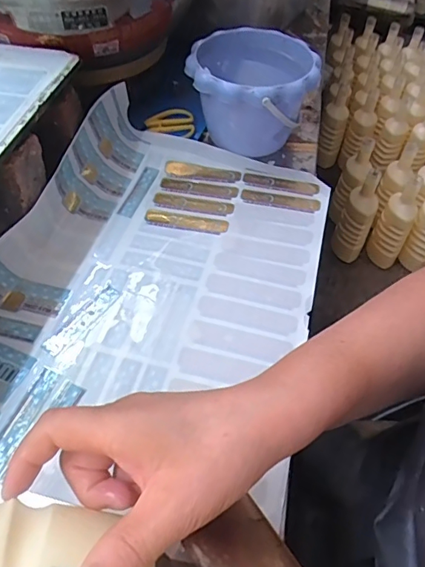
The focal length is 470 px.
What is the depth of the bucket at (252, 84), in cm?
60.4
